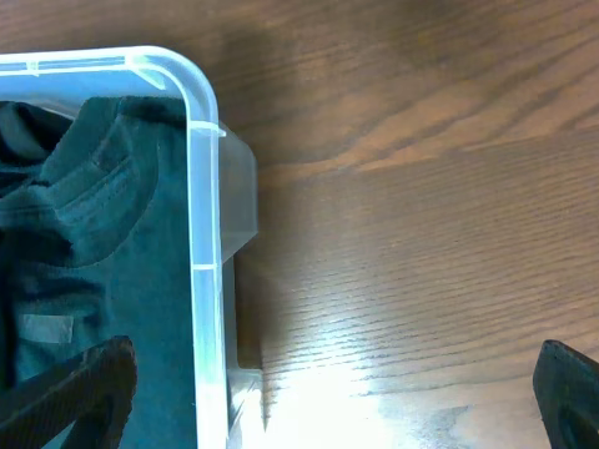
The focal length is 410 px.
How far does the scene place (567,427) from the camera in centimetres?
7.9

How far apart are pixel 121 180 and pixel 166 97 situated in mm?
42

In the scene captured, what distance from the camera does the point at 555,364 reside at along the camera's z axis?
82 millimetres

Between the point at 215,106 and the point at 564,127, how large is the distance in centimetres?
23.5

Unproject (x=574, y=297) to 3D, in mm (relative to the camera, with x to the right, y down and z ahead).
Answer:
(192, 51, 265)

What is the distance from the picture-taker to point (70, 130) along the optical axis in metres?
0.19

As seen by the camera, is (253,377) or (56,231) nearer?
(56,231)

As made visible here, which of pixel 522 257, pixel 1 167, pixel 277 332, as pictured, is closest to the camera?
pixel 1 167

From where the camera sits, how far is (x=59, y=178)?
0.639 feet

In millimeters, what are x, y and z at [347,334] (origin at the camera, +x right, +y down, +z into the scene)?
(36, 81, 295)

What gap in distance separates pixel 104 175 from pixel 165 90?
4.9 cm

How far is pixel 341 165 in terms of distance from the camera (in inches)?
11.30

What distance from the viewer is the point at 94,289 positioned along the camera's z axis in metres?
0.20

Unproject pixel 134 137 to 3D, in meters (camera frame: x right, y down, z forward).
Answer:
(-0.072, -0.038, 0.184)

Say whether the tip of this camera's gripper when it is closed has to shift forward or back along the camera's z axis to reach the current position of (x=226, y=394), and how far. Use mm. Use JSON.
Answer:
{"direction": "forward", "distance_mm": 75}

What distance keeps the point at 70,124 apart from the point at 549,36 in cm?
29.1

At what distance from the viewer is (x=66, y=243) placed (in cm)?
20.9

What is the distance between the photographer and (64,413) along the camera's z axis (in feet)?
0.25

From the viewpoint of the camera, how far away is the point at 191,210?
0.531 ft

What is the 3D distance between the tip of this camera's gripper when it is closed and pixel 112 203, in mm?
143

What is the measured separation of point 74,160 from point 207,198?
7.4 cm

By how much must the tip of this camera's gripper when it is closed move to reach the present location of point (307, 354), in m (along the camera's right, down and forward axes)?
(-0.001, 0.062, 0.207)

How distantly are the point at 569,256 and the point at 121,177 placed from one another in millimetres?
280

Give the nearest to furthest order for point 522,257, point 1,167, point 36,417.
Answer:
1. point 36,417
2. point 1,167
3. point 522,257

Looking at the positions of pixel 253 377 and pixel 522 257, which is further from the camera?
pixel 253 377

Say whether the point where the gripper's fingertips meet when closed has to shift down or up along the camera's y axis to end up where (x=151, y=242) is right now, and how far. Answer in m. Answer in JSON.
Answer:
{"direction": "up", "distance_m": 0.026}

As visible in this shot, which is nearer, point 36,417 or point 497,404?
point 36,417
